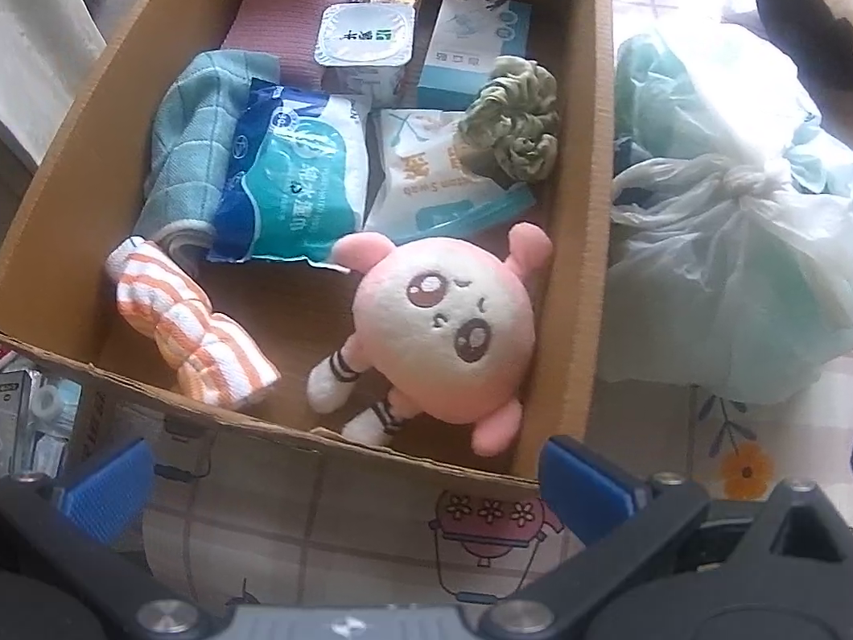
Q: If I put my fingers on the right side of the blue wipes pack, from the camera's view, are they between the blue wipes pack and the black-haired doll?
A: Yes
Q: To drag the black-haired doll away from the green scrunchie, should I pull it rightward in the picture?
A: Yes
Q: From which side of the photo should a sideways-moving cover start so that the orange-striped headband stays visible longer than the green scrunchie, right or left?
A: Right
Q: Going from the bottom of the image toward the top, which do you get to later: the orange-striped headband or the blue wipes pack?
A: The blue wipes pack
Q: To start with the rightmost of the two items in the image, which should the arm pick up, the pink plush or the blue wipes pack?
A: The pink plush
